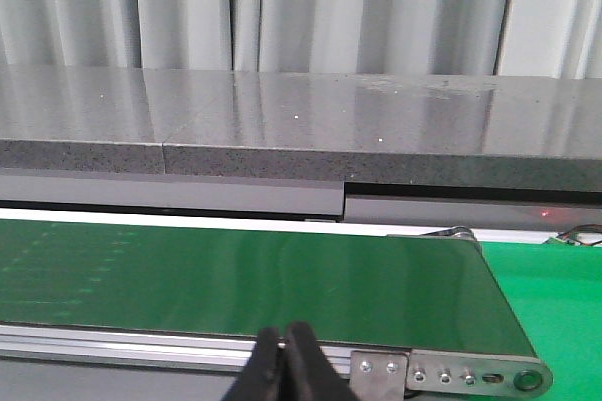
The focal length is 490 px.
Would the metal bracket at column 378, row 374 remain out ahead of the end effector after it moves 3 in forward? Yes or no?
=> Yes
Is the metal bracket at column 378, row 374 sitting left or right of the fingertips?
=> Right
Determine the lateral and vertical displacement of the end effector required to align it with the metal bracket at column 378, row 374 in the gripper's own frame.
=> Right by 2.2 in; down by 4.7 in
